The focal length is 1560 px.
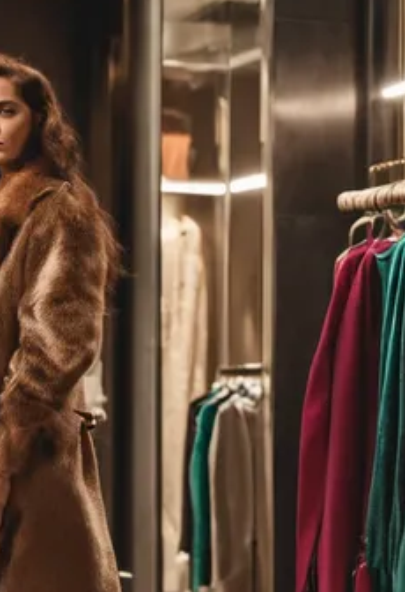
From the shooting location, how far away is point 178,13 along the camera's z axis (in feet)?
11.1

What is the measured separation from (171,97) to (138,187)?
2.24ft

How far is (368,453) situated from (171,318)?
55 cm

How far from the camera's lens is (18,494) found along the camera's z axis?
101 inches

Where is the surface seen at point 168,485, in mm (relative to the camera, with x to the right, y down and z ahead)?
(-73, 405, 3316)

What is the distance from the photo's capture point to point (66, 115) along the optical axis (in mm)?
2638

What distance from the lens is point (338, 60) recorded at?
3.60m

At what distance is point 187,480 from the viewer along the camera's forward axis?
11.0 ft

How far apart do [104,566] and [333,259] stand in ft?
3.83

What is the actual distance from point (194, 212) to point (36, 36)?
0.71 m

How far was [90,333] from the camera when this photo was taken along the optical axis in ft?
8.62

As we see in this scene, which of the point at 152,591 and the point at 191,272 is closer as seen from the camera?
the point at 152,591

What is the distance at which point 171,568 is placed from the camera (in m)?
3.31

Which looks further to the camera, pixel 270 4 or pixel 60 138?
pixel 270 4

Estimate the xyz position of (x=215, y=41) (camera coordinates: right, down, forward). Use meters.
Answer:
(0.03, -0.56, 3.49)

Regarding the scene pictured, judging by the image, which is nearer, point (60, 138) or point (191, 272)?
point (60, 138)

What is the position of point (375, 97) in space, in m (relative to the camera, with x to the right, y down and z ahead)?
(0.39, -0.45, 3.57)

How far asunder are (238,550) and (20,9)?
55.4 inches

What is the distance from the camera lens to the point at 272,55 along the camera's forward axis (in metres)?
3.63

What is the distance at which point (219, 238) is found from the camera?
11.2 ft

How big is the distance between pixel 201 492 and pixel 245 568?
251 millimetres
